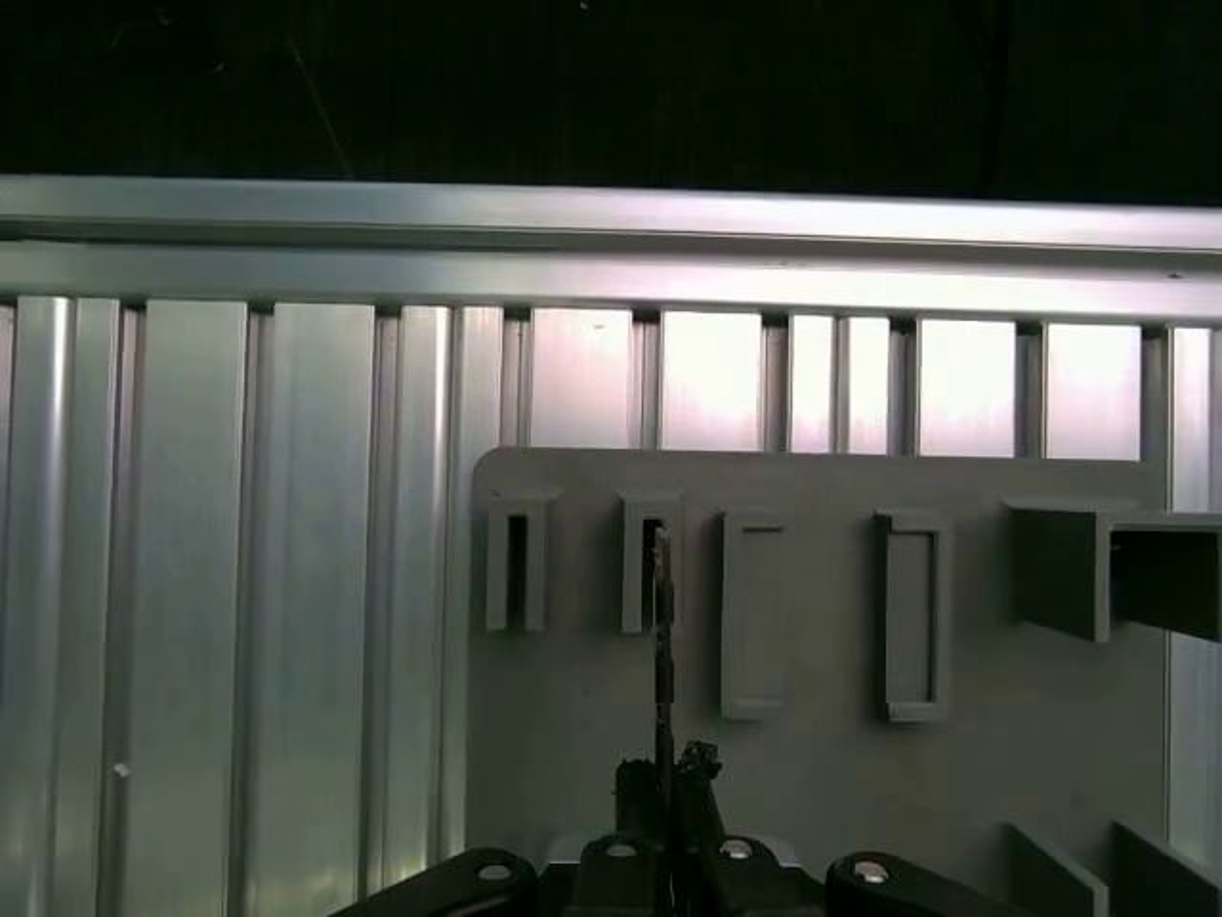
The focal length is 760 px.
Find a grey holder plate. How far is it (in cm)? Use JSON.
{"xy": [884, 707], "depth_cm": 21.5}
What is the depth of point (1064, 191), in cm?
103.8
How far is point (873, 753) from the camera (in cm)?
22.3
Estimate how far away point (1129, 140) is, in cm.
104.3
